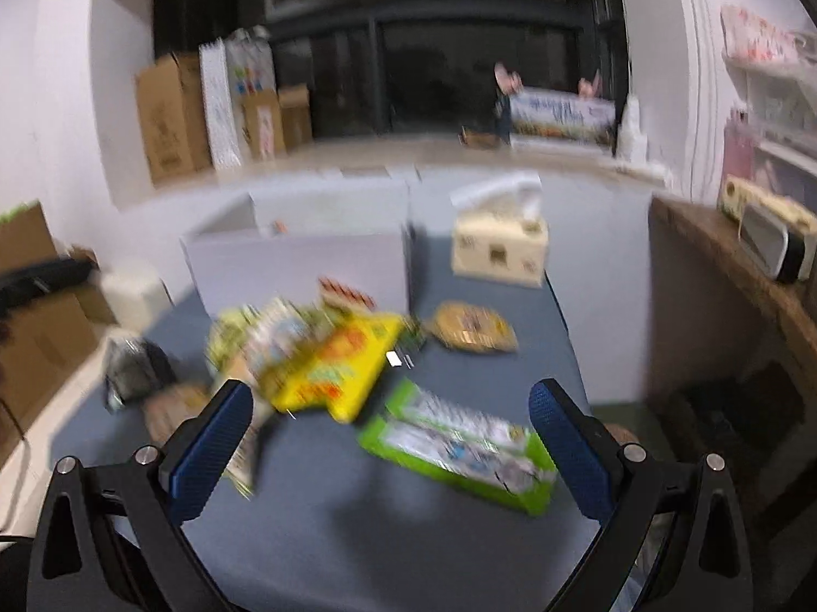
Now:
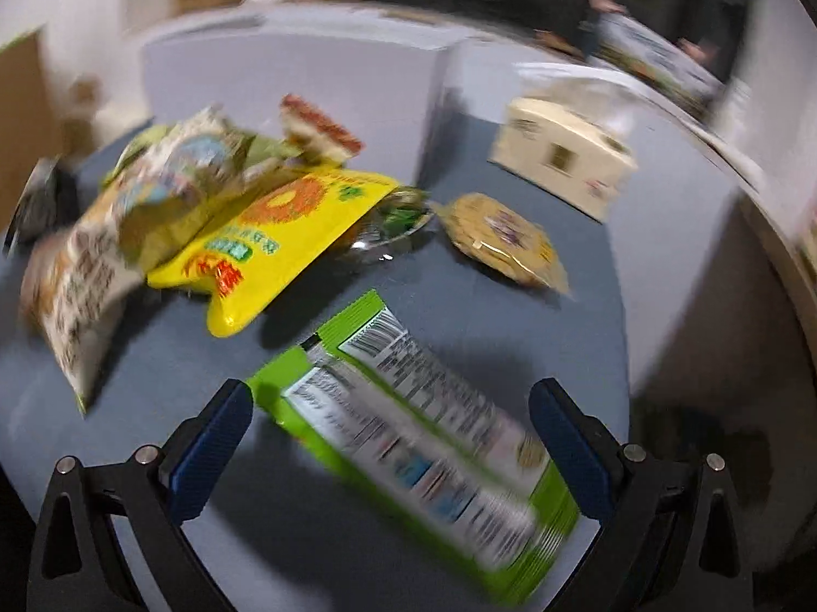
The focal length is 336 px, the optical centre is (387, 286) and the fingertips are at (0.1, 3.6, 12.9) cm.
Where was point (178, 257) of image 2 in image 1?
[287, 390]
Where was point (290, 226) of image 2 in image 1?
[358, 360]
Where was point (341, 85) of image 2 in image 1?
[346, 261]
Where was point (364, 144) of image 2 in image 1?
[370, 294]
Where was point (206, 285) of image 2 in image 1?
[322, 402]
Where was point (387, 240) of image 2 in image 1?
[408, 354]
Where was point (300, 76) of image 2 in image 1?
[318, 260]
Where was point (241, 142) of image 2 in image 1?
[310, 318]
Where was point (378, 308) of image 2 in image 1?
[414, 388]
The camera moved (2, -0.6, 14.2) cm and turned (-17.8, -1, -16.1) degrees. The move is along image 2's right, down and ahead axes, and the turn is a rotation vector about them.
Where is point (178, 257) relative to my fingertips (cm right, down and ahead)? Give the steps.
Match in image 1: (287, 390)
Lens distortion: too large to triangulate
Depth by eye: about 14.8 cm
Right of the camera: about -10.7 cm
Down from the camera: about -1.5 cm
Offset = (right, down, depth) - fingertips = (-10.7, -1.5, 14.8) - (0.1, 3.6, 12.9) = (-10.8, -5.1, 1.9) cm
Between the fingers? no
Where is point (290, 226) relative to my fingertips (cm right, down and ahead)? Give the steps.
Match in image 1: (358, 360)
Lens distortion: small
Corrected for the turn = (358, 360) rotated by (17.8, 1, 16.1) degrees = (360, 246)
Parallax in x = 360 - 290 = 70 px
Pixels from centre = 360 - 387 = -27 px
Depth = (focal length * move right - pixels from centre * move ahead) / parallax = (336 * 2 - (-27) * 14.2) / 70 = (672 - (-383.4)) / 70 = 1055.4 / 70 = 15.1 cm
Right of the camera: about -4.5 cm
Down from the camera: about -2.8 cm
Offset = (right, down, depth) - fingertips = (-4.5, -2.8, 15.1) - (0.1, 3.6, 12.9) = (-4.6, -6.4, 2.2) cm
Between the fingers? no
